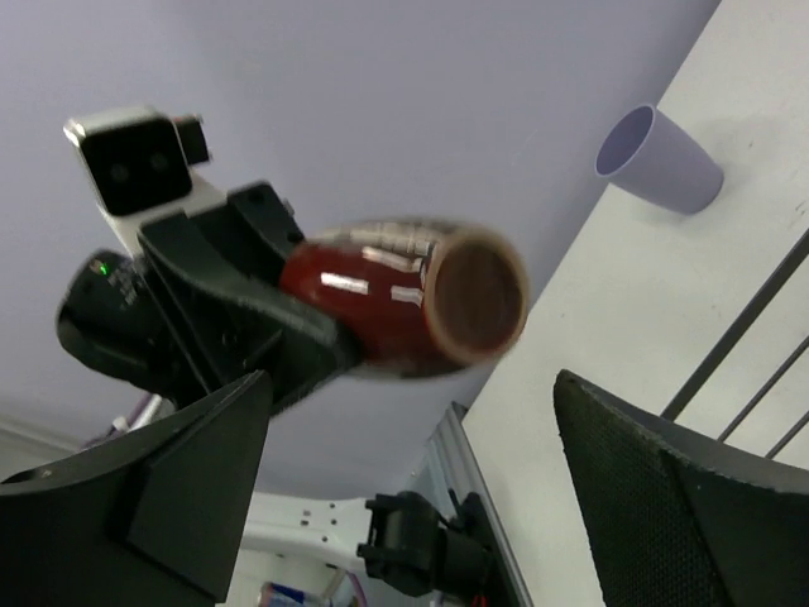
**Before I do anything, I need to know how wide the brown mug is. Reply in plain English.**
2.0 in wide.

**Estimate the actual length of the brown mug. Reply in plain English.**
3.1 in end to end.

